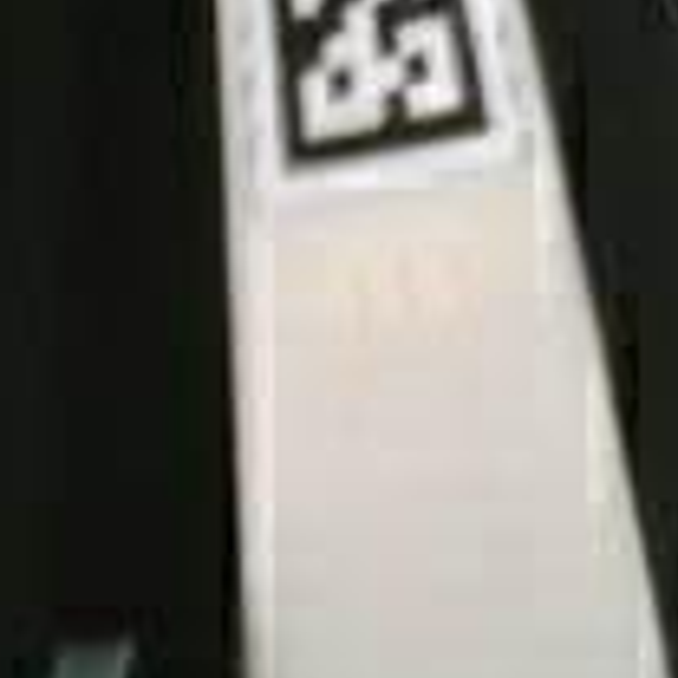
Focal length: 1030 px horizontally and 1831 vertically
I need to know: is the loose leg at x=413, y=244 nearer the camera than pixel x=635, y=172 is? Yes
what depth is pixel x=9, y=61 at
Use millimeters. 148 millimeters
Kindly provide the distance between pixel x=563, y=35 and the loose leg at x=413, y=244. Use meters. 0.06 meters
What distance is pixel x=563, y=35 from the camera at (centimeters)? 14 centimeters
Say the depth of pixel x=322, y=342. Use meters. 0.09 meters
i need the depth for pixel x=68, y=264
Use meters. 0.13 meters
